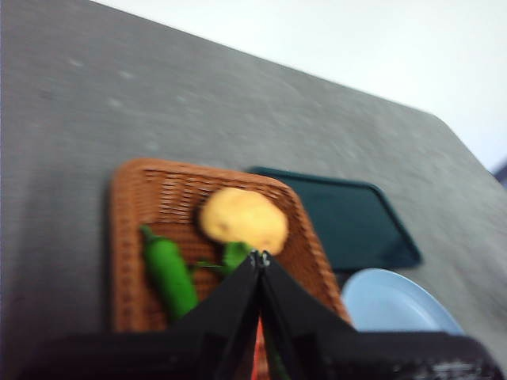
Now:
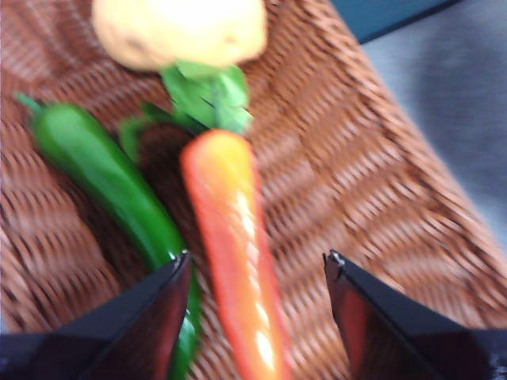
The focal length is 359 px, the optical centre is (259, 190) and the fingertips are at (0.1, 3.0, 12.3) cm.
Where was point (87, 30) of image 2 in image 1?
[187, 209]
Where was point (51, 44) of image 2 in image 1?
[161, 208]
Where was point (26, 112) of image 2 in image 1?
[145, 237]
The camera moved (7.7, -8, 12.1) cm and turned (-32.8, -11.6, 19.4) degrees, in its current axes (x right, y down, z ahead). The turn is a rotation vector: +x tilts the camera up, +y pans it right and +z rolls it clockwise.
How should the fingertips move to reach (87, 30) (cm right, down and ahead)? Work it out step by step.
Match in image 1: (187, 209)
Lens distortion: small
Corrected for the turn = (187, 209) rotated by (32.8, 11.6, -19.4) degrees = (230, 5)
Parallax in x = 230 − 87 = 143 px
Pixels from centre = 230 − 259 = -29 px
Depth = (focal length × move right − pixels from centre × move ahead) ÷ parallax = (359 × 7.7 − (-29) × 12.1) ÷ 143 = (2764.3 − (-350.9)) ÷ 143 = 3115.2 ÷ 143 = 21.8 cm
Right of the camera = (x − centre x) × depth ÷ focal length = (87 − 259) × 21.8 ÷ 359 = -10.4 cm
Down from the camera = (y − centre y) × depth ÷ focal length = (30 − 190) × 21.8 ÷ 359 = -9.7 cm
From the fingertips = (right, down, depth) − fingertips = (-10.4, -9.7, 21.8) − (0.1, 3.0, 12.3) = (-10.5, -12.7, 9.5) cm
Between the fingers? no
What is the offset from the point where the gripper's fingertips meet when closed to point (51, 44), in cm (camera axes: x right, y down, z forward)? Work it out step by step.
Match in image 1: (161, 208)
Lens distortion: small
Corrected for the turn = (161, 208) rotated by (32.8, 11.6, -19.4) degrees = (204, 15)
Parallax in x = 204 − 51 = 153 px
Pixels from centre = 204 − 259 = -55 px
Depth = (focal length × move right − pixels from centre × move ahead) ÷ parallax = (359 × 7.7 − (-55) × 12.1) ÷ 153 = (2764.3 − (-665.5)) ÷ 153 = 3429.8 ÷ 153 = 22.4 cm
Right of the camera = (x − centre x) × depth ÷ focal length = (51 − 259) × 22.4 ÷ 359 = -13.0 cm
Down from the camera = (y − centre y) × depth ÷ focal length = (44 − 190) × 22.4 ÷ 359 = -9.1 cm
From the fingertips = (right, down, depth) − fingertips = (-13.0, -9.1, 22.4) − (0.1, 3.0, 12.3) = (-13.1, -12.1, 10.1) cm
Between the fingers? no
